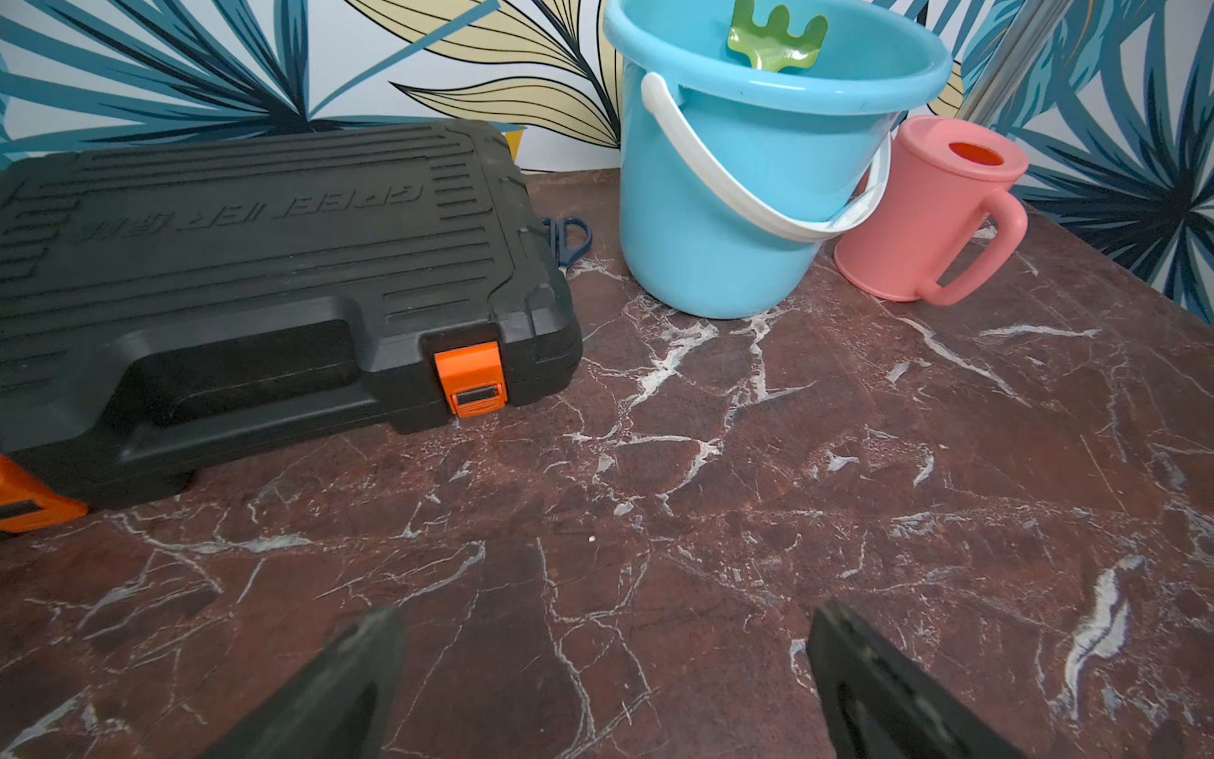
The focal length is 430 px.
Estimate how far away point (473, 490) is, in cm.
26.7
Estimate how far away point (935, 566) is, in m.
0.26
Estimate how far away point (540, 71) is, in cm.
46.1
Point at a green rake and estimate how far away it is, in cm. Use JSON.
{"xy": [778, 38], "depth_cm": 34.3}
